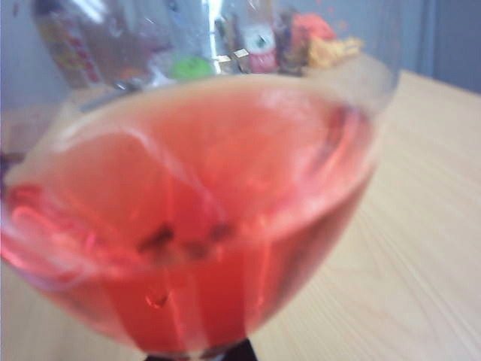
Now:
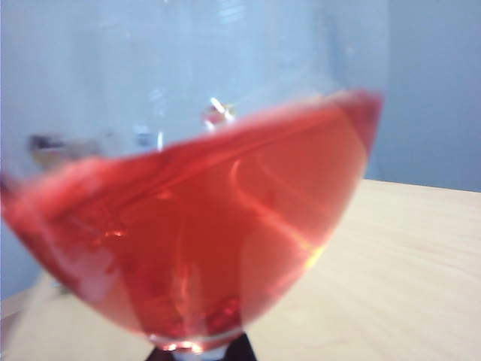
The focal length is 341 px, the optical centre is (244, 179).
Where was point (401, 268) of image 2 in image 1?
[446, 197]
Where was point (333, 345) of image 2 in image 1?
[348, 267]
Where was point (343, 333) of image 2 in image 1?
[362, 256]
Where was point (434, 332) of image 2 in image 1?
[469, 281]
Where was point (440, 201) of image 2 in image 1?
out of view
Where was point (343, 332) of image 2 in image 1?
[363, 255]
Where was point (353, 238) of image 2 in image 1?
[396, 149]
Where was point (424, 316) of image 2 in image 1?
[460, 259]
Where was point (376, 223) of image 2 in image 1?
[428, 137]
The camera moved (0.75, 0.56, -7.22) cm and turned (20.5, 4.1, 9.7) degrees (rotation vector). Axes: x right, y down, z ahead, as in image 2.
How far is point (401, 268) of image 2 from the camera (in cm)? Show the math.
Same point in image 1: (446, 197)
Lens distortion: small
Corrected for the turn = (446, 197) rotated by (-20.5, -4.1, -9.7) degrees = (437, 288)
Shift in x = 437 - 401 = 36 px
Pixels from centre = 437 - 244 = 193 px
Depth = (focal length * move right - pixels from centre * move ahead) / shift = (341 * 0.75 - 193 * (-7.22)) / 36 = (255.75 - (-1393.46)) / 36 = 1649.21 / 36 = 45.8 cm
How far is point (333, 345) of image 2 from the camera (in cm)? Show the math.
Same point in image 1: (348, 267)
Lens distortion: small
Corrected for the turn = (348, 267) rotated by (-20.5, -4.1, -9.7) degrees = (363, 391)
Shift in y = 391 - 345 = 46 px
Pixels from centre = 391 - 179 = 212 px
Depth = (focal length * move down - pixels from centre * move ahead) / shift = (341 * 0.56 - 212 * (-7.22)) / 46 = (190.96 - (-1530.64)) / 46 = 1721.6 / 46 = 37.4 cm
